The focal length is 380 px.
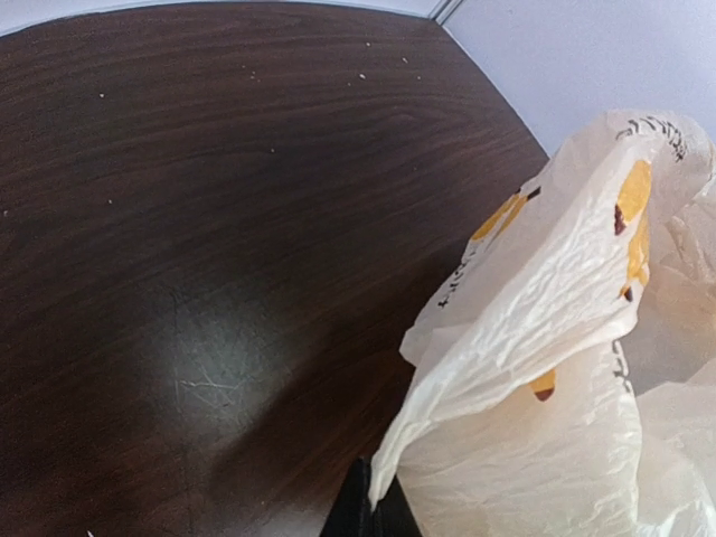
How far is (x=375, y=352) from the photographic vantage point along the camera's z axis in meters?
0.264

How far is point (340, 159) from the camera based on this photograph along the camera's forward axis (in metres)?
0.321

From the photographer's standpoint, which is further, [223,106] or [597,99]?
[597,99]

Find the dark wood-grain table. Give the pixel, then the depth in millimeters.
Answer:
[203,224], 235 millimeters

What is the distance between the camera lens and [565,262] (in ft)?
0.254

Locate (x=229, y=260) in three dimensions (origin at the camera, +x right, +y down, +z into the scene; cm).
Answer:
(-9.0, -1.3, 23.6)

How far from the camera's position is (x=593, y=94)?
20.49 inches

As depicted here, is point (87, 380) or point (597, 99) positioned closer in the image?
point (87, 380)

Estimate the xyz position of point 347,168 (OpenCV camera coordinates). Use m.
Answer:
(-0.018, -0.098, 0.321)

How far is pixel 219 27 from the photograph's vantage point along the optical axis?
31.5 cm

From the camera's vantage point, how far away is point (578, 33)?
1.593 feet

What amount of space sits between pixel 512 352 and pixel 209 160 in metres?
0.254

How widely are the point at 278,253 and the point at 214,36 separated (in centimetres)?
25.2

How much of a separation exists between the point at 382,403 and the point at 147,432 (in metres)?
0.154

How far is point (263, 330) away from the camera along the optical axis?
0.756 feet

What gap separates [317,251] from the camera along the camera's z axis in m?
0.273

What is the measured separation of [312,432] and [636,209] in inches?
8.19

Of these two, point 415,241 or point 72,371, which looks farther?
point 415,241
